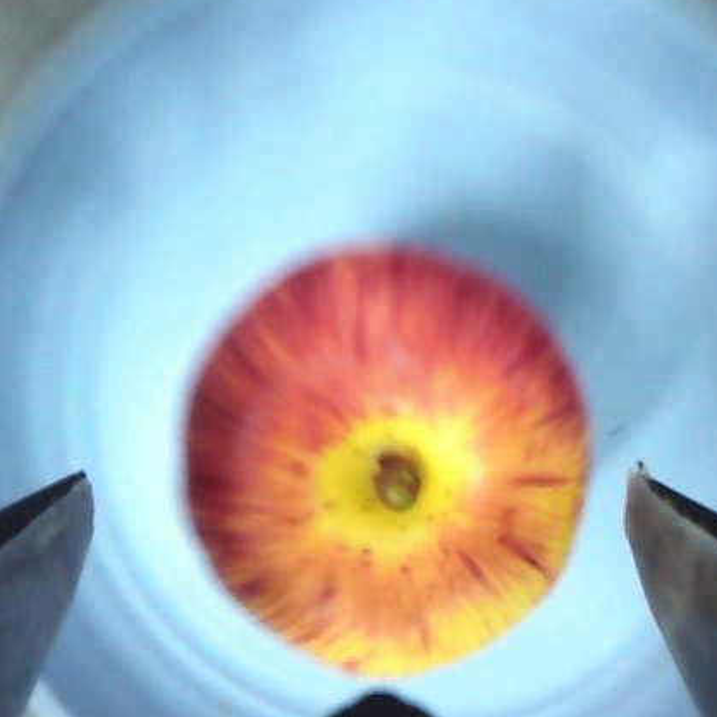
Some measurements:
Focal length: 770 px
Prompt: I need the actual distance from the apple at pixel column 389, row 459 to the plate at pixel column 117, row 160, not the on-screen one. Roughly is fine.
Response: 12 centimetres

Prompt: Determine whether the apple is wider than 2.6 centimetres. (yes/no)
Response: yes

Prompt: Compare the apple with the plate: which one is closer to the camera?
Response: the apple

